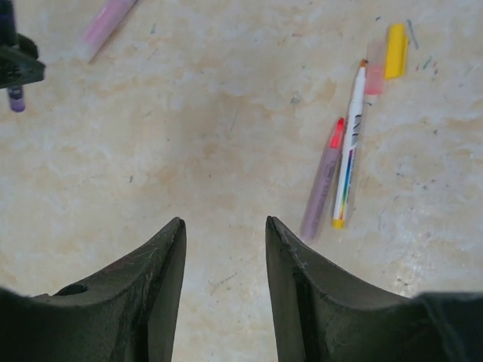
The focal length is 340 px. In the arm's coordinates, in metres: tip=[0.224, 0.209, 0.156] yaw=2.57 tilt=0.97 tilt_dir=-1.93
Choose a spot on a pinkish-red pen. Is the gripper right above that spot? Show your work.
Pinkish-red pen: at (320, 181)
Going straight down, the gripper lands at: (278, 212)
Error right in the picture ≈ 0.035 m
Error up in the picture ≈ 0.026 m
Picture right, in the arm's axes = (cos(yaw), sin(yaw)) = (cos(2.57), sin(2.57)) = (-0.841, 0.541)
Picture up, in the arm's axes = (-sin(yaw), cos(yaw)) = (-0.541, -0.841)
Move = error right × picture right + error up × picture up = 0.035 × (-0.841, 0.541) + 0.026 × (-0.541, -0.841) = (-0.044, -0.003) m
Goal = tip + move = (0.224, 0.209) + (-0.044, -0.003) = (0.180, 0.206) m
Length of the move = √((-0.044)² + (-0.003)²) = 0.044 m
Lined up (within 0.02 m)? 0.044 ≥ 0.02, so no
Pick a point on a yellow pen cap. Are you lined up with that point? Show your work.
Yellow pen cap: at (395, 50)
Going straight down, the gripper lands at: (278, 212)
Error right in the picture ≈ 0.092 m
Error up in the picture ≈ 0.126 m
Picture right, in the arm's axes = (cos(yaw), sin(yaw)) = (cos(2.57), sin(2.57)) = (-0.841, 0.541)
Picture up, in the arm's axes = (-sin(yaw), cos(yaw)) = (-0.541, -0.841)
Move = error right × picture right + error up × picture up = 0.092 × (-0.841, 0.541) + 0.126 × (-0.541, -0.841) = (-0.146, -0.056) m
Goal = tip + move = (0.224, 0.209) + (-0.146, -0.056) = (0.078, 0.153) m
Length of the move = √((-0.146)² + (-0.056)²) = 0.156 m
Lined up (within 0.02 m)? 0.156 ≥ 0.02, so no
